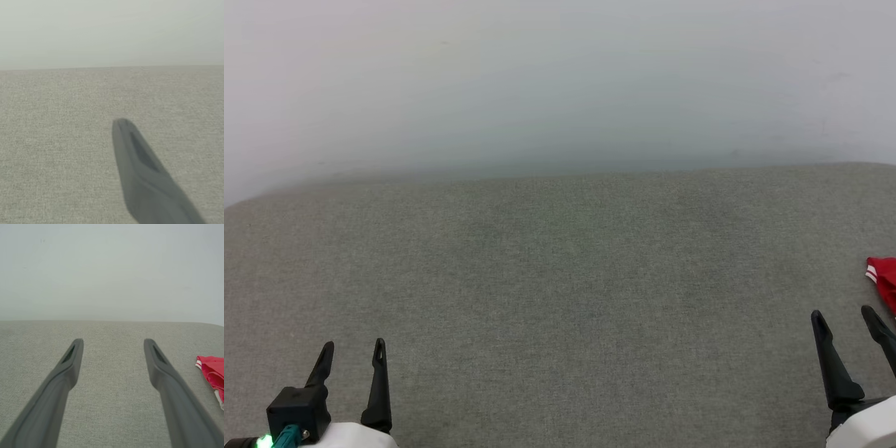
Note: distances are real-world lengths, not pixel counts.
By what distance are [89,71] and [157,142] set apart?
8.12 inches

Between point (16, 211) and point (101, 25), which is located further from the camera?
point (101, 25)

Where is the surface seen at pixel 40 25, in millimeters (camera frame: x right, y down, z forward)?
(-143, -175, 612)

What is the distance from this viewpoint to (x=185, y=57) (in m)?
0.68

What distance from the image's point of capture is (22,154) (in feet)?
0.98

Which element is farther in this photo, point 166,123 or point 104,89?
point 104,89

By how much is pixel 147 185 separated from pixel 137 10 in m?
0.58

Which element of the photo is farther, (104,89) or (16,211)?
(104,89)

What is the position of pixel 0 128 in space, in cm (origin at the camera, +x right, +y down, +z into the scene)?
(-12.2, 1.8, 33.1)

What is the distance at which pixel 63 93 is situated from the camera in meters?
0.41

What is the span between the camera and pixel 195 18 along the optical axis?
0.64m

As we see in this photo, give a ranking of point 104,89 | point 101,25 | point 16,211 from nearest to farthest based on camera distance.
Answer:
point 16,211 → point 104,89 → point 101,25

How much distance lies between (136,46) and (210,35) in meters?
0.15

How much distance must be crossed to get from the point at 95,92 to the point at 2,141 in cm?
14.8

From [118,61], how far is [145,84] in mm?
246

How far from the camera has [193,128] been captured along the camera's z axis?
1.139 feet

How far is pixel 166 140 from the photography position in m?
0.33

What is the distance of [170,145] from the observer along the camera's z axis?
321 mm

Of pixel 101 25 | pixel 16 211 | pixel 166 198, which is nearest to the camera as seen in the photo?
pixel 166 198

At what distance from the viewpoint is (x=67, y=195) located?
0.26 metres

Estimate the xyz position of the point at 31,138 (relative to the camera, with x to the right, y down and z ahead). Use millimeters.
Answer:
(-84, 28, 320)

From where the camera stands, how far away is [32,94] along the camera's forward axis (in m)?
0.40

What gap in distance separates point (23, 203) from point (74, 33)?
1.464 feet
